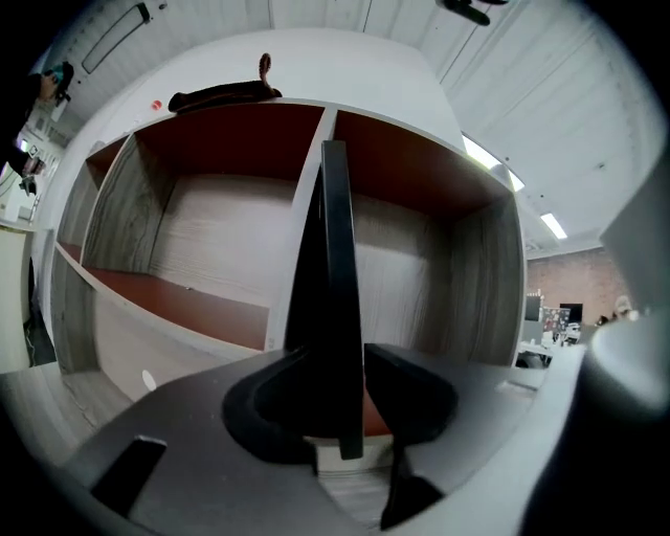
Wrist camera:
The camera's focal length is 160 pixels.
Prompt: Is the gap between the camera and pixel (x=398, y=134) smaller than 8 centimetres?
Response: nope

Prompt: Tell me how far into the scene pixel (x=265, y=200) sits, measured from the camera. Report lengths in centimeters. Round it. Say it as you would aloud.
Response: twenty-three centimetres

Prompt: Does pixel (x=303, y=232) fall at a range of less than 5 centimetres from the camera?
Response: nope

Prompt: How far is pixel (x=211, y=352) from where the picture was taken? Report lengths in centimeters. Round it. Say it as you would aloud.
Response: eight centimetres

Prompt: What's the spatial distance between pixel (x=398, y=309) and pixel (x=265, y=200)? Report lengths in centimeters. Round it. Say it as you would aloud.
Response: twenty-seven centimetres

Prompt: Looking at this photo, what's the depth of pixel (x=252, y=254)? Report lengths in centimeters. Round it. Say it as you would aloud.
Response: twenty-two centimetres

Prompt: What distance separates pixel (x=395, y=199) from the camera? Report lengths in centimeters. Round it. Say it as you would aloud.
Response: twenty-four centimetres

